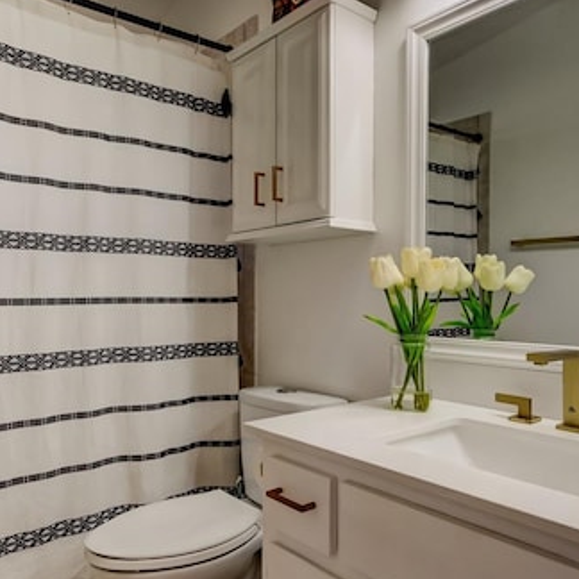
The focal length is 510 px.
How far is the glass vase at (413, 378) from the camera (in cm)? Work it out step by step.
Edges: (412, 335), (410, 409)
Real size ~ 18.4 cm
Apparent size = sqrt((412 - 410)**2 + (409 - 335)**2) = 74 px
Distance from the camera = focal length * real size / apparent size = 510 * 18.4 / 74 = 126.8 cm
